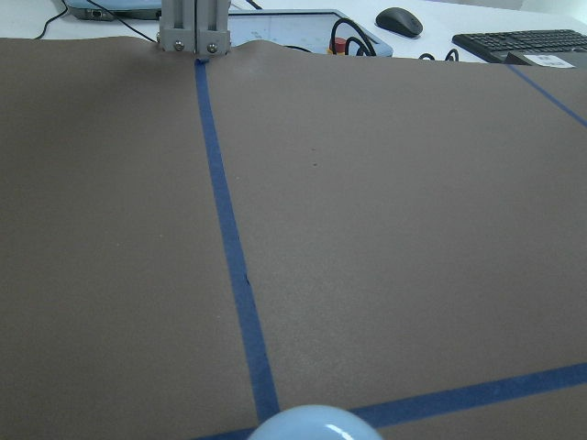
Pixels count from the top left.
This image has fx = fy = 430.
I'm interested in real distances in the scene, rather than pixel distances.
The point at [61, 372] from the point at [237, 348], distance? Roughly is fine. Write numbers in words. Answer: Seven centimetres.
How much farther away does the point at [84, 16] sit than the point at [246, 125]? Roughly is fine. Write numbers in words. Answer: Thirty-six centimetres.
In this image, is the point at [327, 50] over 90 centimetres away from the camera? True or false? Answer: False.
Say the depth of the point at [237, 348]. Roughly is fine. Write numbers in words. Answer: Twenty centimetres.
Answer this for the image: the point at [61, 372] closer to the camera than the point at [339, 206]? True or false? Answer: True.
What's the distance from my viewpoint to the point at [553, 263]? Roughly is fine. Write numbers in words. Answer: Twenty-eight centimetres.
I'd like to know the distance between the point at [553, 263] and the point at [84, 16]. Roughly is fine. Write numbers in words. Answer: Seventy-seven centimetres.
